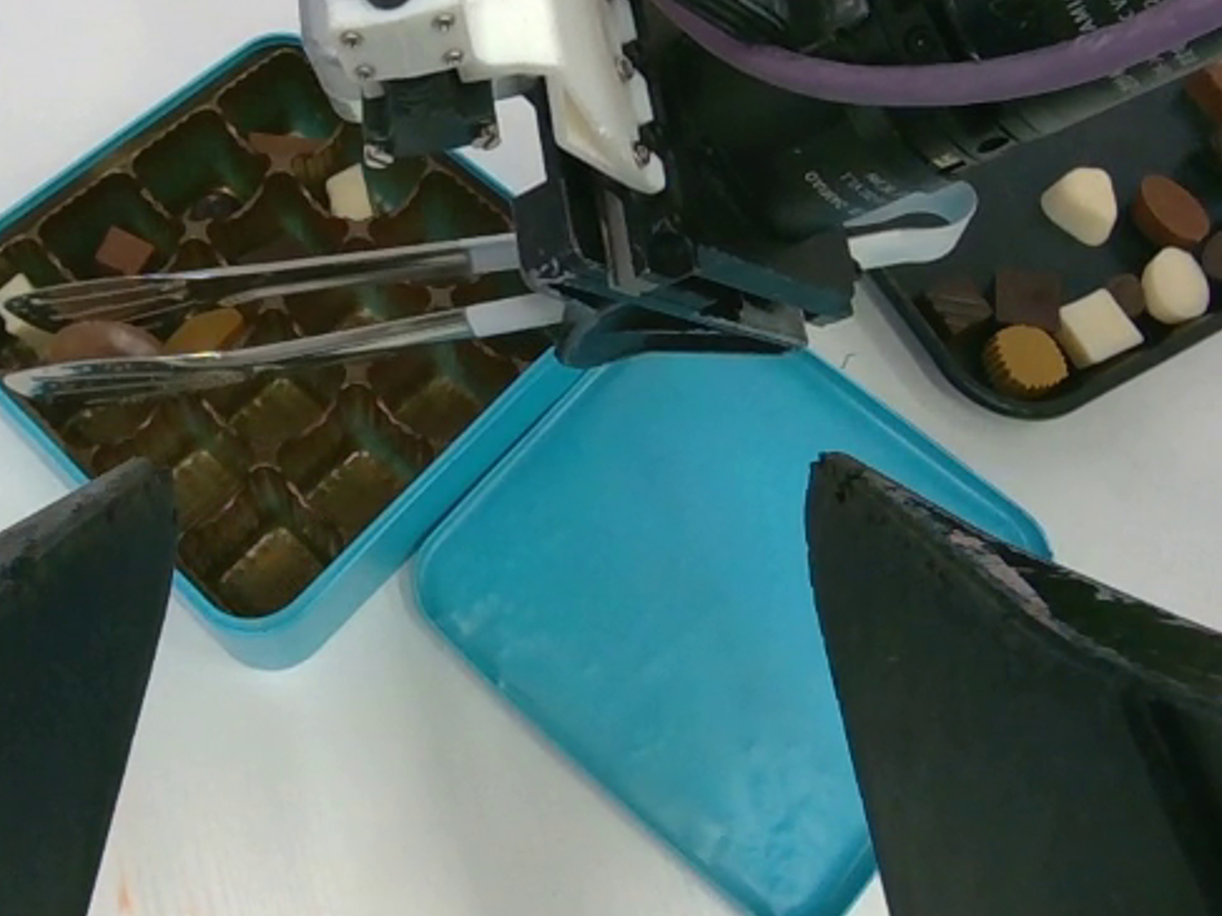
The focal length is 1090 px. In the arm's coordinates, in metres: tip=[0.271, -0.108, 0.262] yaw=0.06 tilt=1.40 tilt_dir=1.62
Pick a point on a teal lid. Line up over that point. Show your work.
Teal lid: at (613, 565)
Going straight down, the gripper lands at: (456, 765)
Offset right in the image ≈ 0.057 m
Offset up in the image ≈ 0.070 m
Image right, in the arm's axes = (cos(yaw), sin(yaw)) = (cos(0.06), sin(0.06)) = (0.998, 0.060)
Image up, in the arm's axes = (-sin(yaw), cos(yaw)) = (-0.060, 0.998)
Move = offset right * image right + offset up * image up = 0.057 * (0.998, 0.060) + 0.070 * (-0.060, 0.998) = (0.053, 0.073) m
Target = tip + move = (0.271, -0.108) + (0.053, 0.073) = (0.324, -0.035) m
Length of the move = sqrt(0.053^2 + 0.073^2) = 0.090 m
Already lined up (within 0.02 m)? 0.090 >= 0.02, so no
